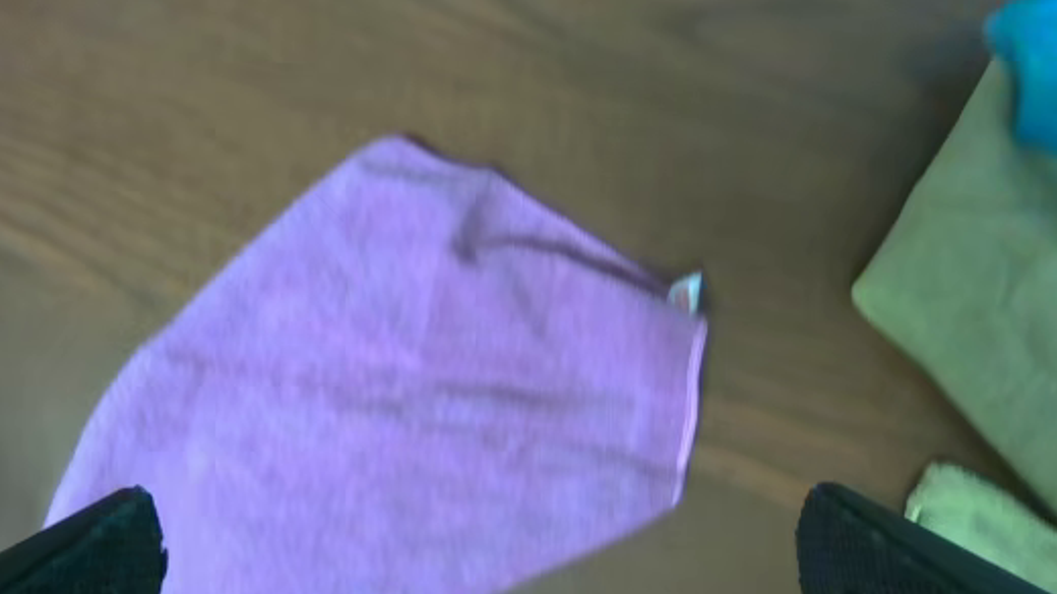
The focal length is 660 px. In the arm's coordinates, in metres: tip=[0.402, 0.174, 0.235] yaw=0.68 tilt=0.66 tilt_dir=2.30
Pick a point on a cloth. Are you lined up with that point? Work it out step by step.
Cloth: at (397, 422)
Where the gripper would land if lowered vertically: (487, 474)
Gap right in the image ≈ -0.045 m
Gap up in the image ≈ 0.025 m
Image right, in the arm's axes = (cos(yaw), sin(yaw)) = (cos(0.68), sin(0.68)) = (0.778, 0.629)
Image up, in the arm's axes = (-sin(yaw), cos(yaw)) = (-0.629, 0.778)
Move = gap right × image right + gap up × image up = -0.045 × (0.778, 0.629) + 0.025 × (-0.629, 0.778) = (-0.051, -0.009) m
New position = tip + move = (0.402, 0.174) + (-0.051, -0.009) = (0.351, 0.165) m
Distance to move = √((-0.051)² + (-0.009)²) = 0.052 m
Lined up (within 0.02 m)? 0.052 ≥ 0.02, so no
